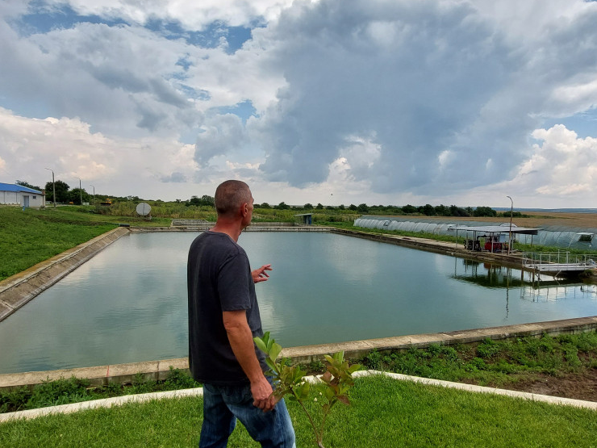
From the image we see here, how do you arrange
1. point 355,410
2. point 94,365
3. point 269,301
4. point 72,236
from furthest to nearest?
point 72,236, point 269,301, point 94,365, point 355,410

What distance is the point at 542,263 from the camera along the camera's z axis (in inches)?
618

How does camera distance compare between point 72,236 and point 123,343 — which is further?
point 72,236

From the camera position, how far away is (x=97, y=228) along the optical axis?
1115 inches

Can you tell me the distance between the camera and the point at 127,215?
146 feet

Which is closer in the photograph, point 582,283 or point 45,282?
point 45,282

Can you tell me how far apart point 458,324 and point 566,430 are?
5.55 m

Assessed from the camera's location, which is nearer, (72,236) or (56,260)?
(56,260)

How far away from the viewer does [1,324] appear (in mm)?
8077

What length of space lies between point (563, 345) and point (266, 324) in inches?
217

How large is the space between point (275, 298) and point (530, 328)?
20.2 ft

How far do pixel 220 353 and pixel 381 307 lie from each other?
8837 mm

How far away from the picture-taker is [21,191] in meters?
51.1

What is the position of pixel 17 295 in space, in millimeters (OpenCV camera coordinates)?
(-6904, 1772, 9568)

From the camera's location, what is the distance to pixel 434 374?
5.16 meters

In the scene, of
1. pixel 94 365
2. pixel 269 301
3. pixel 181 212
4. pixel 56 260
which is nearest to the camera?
pixel 94 365

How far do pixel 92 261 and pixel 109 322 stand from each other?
33.1ft

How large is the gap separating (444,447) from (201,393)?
7.64ft

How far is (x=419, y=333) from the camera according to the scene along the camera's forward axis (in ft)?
25.7

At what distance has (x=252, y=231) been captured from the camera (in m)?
36.5

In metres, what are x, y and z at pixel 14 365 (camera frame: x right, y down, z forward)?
(-4.35, 2.17, 5.98)

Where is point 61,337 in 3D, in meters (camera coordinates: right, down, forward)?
(-4.46, 2.13, 7.33)

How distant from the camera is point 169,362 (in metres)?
5.13
